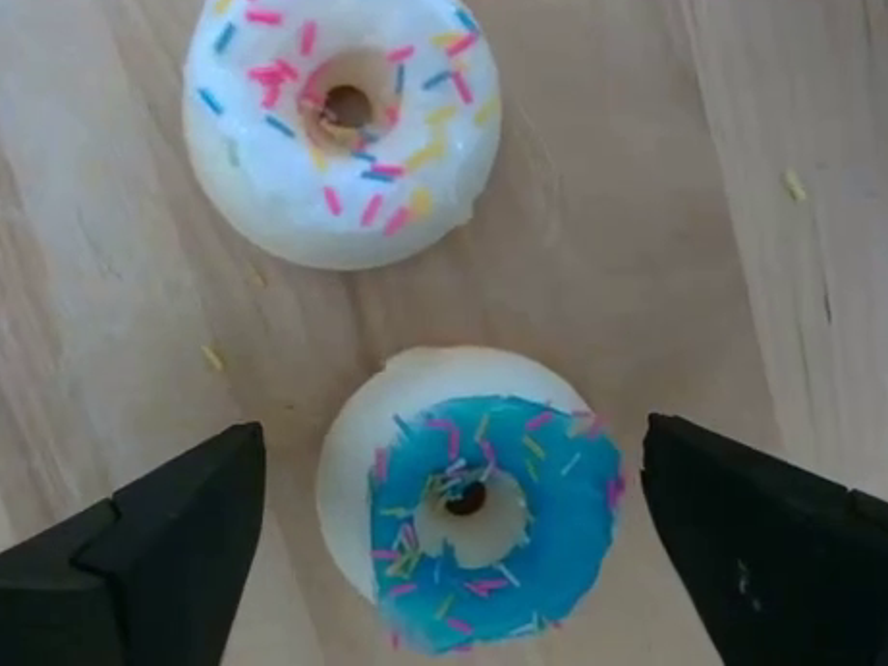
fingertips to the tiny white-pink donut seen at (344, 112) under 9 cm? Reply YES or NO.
YES.

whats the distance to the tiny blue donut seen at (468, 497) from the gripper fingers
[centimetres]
1.1

